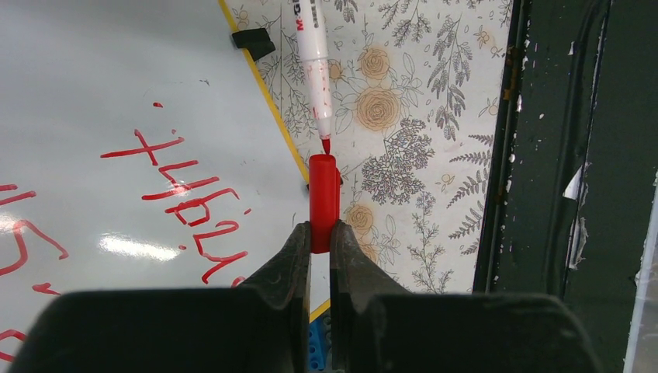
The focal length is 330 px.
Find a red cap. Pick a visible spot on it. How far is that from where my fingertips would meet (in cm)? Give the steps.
Where the fingertips would meet: at (325, 232), depth ≈ 14.9 cm
Red cap: at (323, 186), depth ≈ 13.3 cm
Ahead = object depth − fingertip depth = 13.3 − 14.9 = -1.6 cm
Right of the fingertips ≈ 0.0 cm
Down from the fingertips ≈ -2.0 cm
Total distance = √(ahead² + right² + down²) = √((-1.6)² + 0.0² + (-2.0)²) = 2.6 cm
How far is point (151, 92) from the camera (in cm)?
24.1
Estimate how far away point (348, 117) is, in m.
0.317
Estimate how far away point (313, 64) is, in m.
0.114
